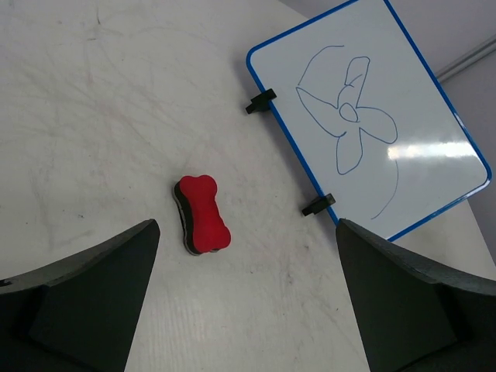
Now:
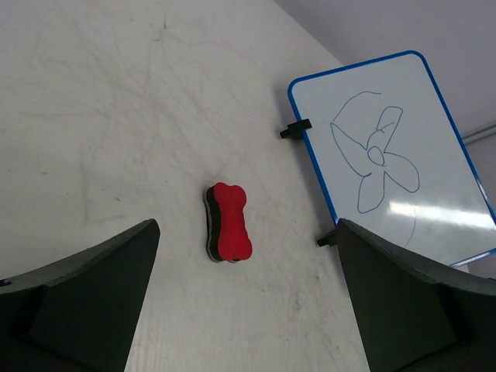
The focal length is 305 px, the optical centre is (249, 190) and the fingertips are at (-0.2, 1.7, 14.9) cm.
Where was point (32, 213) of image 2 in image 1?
out of view
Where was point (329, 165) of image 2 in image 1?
[302, 132]
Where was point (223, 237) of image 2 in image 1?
[197, 230]
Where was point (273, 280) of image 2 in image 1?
[261, 259]
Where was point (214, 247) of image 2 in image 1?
[190, 242]
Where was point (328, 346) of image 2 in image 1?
[327, 310]
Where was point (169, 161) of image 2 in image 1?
[129, 165]
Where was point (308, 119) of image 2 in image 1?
[271, 89]
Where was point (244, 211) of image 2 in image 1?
[216, 199]
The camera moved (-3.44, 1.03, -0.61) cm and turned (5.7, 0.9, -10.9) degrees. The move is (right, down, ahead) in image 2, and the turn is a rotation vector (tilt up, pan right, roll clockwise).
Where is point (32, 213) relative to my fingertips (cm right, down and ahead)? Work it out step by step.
In image 1: out of view, so can't triangulate
Estimated depth ≈ 19.3 cm
Right of the camera ≈ -14.0 cm
Down from the camera ≈ 1.5 cm
Offset = (right, down, depth) - fingertips = (-14.0, 1.5, 19.3) - (-0.2, 1.7, 14.9) = (-13.8, -0.2, 4.4) cm
Is that point where the fingertips would close? no
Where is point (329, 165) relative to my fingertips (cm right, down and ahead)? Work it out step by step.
In image 1: (302, 132)
Lens distortion: small
Without the rotation = (302, 132) rotated by (-5.7, -0.9, 10.9) degrees = (303, 173)
Parallax in x = 303 - 329 = -26 px
Pixels from centre = 303 - 249 = 54 px
Depth = (focal length × move right - pixels from centre × move ahead) / parallax = (305 × (-3.44) - 54 × (-0.61)) / (-26) = (-1049.2 - (-32.94)) / (-26) = -1016.26 / (-26) = 39.1 cm
Right of the camera = (x - centre x) × depth / focal length = (329 - 249) × 39.1 / 305 = 10.3 cm
Down from the camera = (y - centre y) × depth / focal length = (165 - 190) × 39.1 / 305 = -3.2 cm
Offset = (right, down, depth) - fingertips = (10.3, -3.2, 39.1) - (-0.2, 1.7, 14.9) = (10.5, -4.9, 24.2) cm
Is that point where the fingertips would close? no
